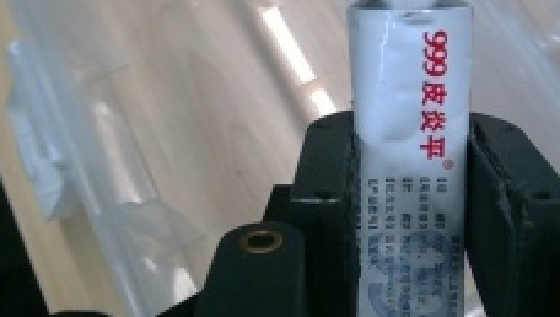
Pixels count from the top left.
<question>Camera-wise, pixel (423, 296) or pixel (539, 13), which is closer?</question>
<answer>Pixel (423, 296).</answer>
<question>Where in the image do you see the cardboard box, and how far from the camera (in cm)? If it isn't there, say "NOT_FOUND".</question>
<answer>NOT_FOUND</answer>
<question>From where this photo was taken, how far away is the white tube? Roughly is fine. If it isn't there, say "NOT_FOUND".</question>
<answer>Approx. 9 cm.</answer>
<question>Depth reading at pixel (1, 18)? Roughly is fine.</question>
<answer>Approx. 36 cm.</answer>
